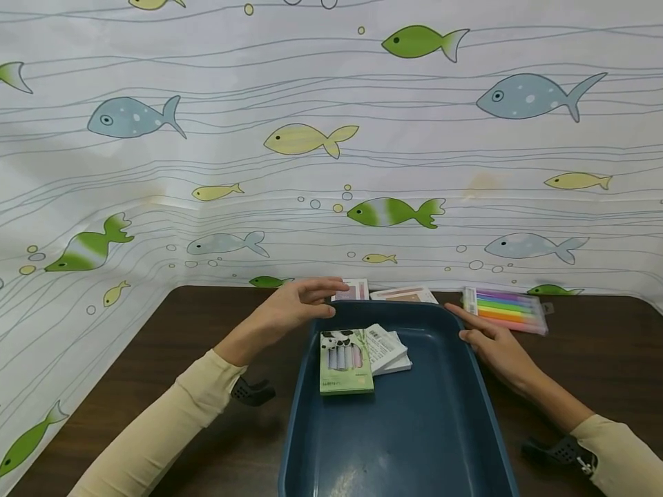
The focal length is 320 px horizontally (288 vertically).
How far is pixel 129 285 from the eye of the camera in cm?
62.7

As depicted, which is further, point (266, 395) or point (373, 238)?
point (373, 238)

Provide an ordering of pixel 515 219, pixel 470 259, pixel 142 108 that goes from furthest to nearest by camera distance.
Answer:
pixel 470 259, pixel 515 219, pixel 142 108

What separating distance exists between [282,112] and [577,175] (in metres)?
0.476

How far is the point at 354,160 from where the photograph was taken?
0.535 meters

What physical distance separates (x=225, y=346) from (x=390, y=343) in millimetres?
271

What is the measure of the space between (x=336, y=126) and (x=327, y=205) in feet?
0.508

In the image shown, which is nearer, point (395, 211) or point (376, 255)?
point (395, 211)

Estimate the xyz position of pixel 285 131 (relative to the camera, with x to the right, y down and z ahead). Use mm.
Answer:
(-71, -201, 494)

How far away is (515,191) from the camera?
55.1cm

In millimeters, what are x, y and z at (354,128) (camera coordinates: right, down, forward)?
(36, -209, 504)

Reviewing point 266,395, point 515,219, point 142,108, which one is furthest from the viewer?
point 515,219

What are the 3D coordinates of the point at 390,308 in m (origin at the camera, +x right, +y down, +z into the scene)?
(0.115, 0.130, 0.622)

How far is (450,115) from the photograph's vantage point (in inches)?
18.96

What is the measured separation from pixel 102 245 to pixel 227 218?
219mm

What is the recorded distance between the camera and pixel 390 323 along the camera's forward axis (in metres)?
0.592

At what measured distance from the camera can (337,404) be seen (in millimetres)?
479

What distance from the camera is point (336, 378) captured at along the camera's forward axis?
0.476 meters

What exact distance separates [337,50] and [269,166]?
21.1 centimetres

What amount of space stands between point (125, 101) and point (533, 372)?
0.729 metres

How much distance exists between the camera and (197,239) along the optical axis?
2.071 ft

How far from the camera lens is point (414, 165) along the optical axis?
53.5 centimetres
